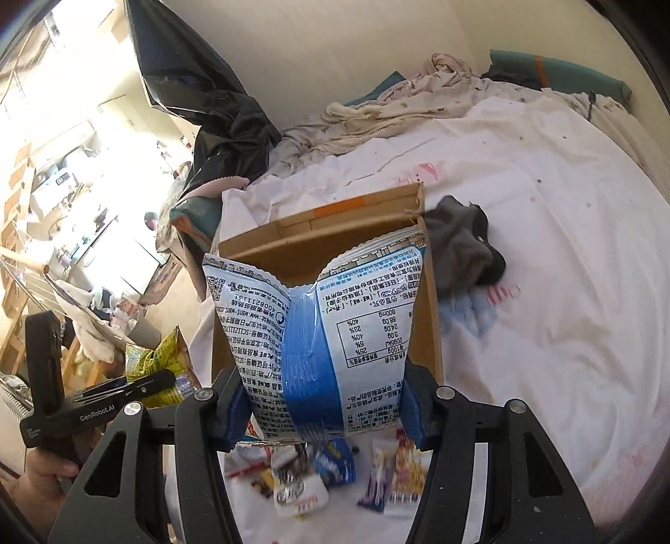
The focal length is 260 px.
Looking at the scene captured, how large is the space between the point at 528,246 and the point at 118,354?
1820mm

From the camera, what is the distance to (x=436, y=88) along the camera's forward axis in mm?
743

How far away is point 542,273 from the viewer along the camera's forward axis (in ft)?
0.85

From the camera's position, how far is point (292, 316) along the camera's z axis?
98mm

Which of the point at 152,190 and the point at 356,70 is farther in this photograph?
the point at 152,190

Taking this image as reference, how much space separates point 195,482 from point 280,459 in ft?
0.85

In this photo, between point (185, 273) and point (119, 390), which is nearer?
point (119, 390)

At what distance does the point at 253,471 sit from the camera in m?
0.26

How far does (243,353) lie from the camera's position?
0.09 meters

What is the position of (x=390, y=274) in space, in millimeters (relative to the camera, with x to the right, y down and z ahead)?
(24, -1, 92)

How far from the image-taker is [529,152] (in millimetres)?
409

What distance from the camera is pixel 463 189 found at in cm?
43.6

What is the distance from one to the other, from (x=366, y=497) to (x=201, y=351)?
42.6 cm

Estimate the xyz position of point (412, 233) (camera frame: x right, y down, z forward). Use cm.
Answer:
(3.5, -1.8, 9.7)

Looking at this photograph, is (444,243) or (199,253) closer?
(444,243)

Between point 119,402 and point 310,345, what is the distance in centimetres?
17.8

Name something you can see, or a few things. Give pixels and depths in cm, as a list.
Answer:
- bed [544, 293]: 24.7 cm

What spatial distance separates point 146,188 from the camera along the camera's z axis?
2.44 meters
